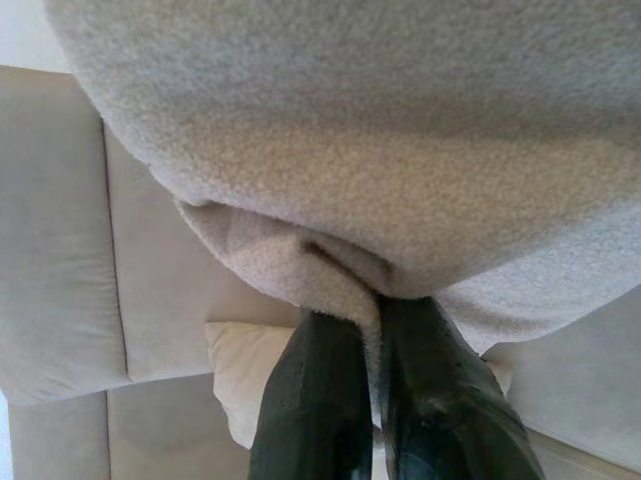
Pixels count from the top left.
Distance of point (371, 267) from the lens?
About 65 mm.
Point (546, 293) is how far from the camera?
About 101 mm.
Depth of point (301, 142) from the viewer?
About 58 mm.
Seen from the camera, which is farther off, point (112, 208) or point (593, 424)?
Point (112, 208).
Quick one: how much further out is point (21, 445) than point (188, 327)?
About 210 mm.
